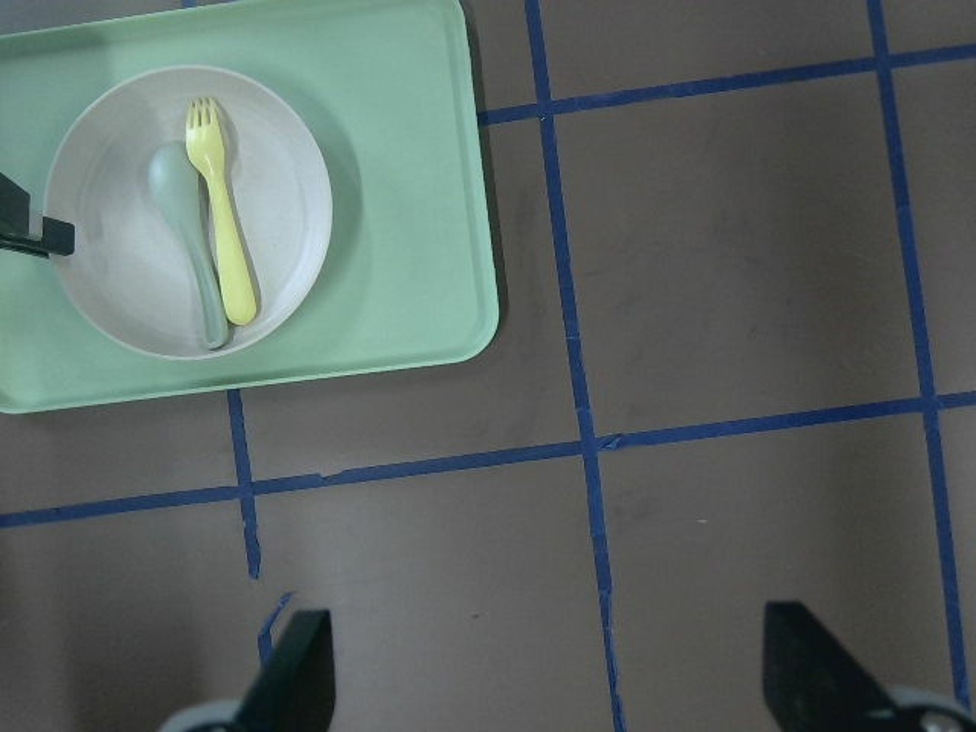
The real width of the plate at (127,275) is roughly 8 inches.
